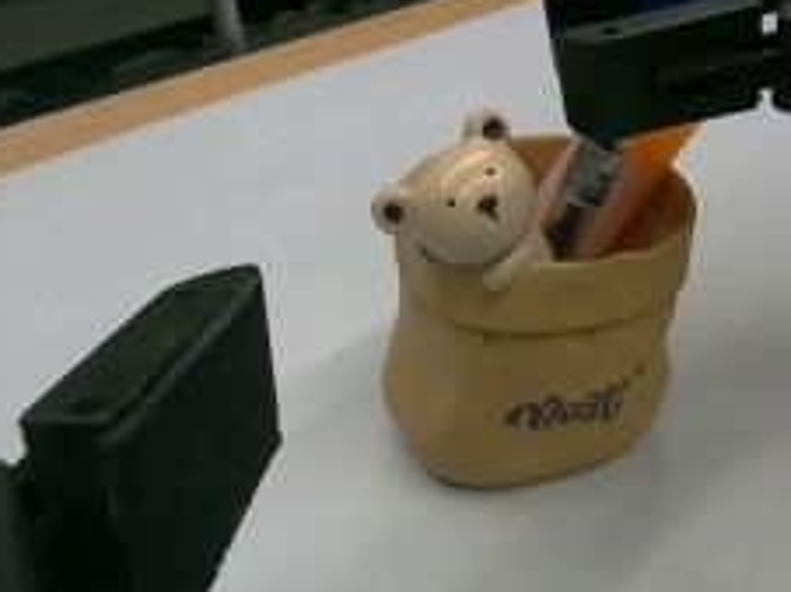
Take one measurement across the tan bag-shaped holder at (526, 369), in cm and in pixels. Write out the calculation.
Physical size ≈ 8.3 cm
Edges: (384, 378), (671, 311)
Size in the image = √((671 − 384)² + (378 − 311)²) = 295 px
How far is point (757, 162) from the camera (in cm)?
37.6
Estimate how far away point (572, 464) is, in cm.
21.8
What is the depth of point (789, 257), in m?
0.31
